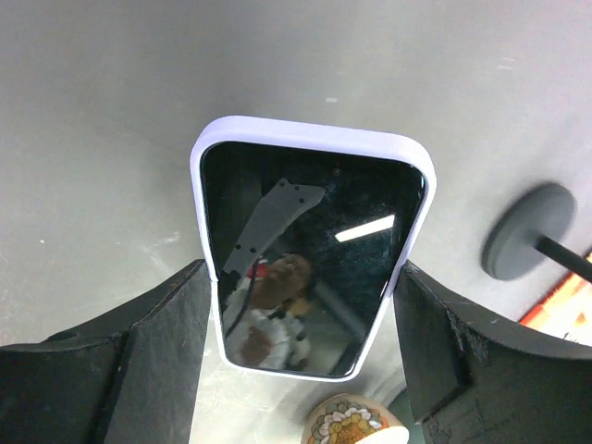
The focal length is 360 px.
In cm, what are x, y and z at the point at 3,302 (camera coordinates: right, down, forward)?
(-15.0, 4.0, 18.0)

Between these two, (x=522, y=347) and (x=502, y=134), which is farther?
(x=502, y=134)

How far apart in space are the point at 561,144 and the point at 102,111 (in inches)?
14.22

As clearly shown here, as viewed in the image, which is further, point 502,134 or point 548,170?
point 548,170

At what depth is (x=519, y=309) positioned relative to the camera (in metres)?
0.489

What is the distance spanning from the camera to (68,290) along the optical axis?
19.2 centimetres

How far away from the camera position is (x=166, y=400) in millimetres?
96

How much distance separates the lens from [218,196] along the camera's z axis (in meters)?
0.118

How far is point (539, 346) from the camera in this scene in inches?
2.45

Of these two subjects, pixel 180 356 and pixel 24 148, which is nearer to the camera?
pixel 180 356

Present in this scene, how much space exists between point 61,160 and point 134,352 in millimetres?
120

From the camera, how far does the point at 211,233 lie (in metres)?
0.129

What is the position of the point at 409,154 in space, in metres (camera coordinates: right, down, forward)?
(0.032, -0.020, 0.105)

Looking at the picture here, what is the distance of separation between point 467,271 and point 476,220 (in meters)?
0.068

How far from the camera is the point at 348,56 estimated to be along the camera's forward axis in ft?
0.626

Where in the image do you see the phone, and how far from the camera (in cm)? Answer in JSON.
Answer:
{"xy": [310, 250], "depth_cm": 13.2}

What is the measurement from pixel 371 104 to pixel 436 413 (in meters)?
0.168

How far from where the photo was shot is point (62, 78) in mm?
143
